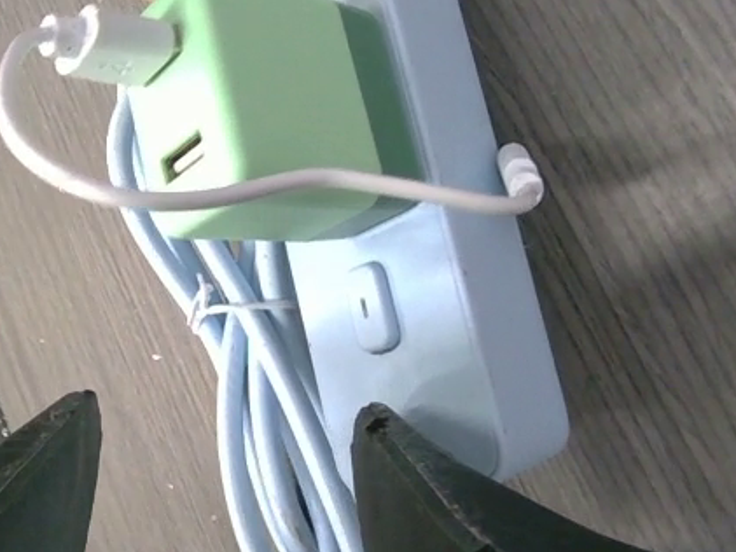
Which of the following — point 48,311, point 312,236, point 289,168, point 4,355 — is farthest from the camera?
point 4,355

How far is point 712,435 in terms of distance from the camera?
165mm

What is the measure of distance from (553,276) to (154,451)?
0.17 meters

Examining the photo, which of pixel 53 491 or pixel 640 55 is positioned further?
pixel 640 55

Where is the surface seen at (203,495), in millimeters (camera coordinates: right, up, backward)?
(-59, -78, -261)

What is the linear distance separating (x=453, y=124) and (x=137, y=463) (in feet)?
0.64

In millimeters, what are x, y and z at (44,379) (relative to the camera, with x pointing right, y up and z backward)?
(-142, -45, -313)

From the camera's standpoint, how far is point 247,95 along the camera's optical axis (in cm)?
11.9

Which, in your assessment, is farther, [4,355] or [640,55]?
[4,355]

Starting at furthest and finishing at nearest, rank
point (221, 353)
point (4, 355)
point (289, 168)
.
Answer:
point (4, 355) > point (221, 353) > point (289, 168)

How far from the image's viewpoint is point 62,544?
0.11m

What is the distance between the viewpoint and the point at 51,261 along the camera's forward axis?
296mm

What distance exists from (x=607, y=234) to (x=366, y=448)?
0.07m

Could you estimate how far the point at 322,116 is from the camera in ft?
0.42

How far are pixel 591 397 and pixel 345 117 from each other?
0.292ft

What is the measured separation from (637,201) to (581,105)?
0.02 meters

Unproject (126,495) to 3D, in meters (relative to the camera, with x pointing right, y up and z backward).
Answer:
(-0.097, -0.088, -0.288)

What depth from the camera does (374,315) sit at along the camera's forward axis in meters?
0.15

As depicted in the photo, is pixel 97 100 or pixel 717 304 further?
pixel 97 100

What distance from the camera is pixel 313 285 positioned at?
16.6 centimetres

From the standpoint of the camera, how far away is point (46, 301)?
30.3 centimetres

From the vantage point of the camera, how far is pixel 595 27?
168 mm
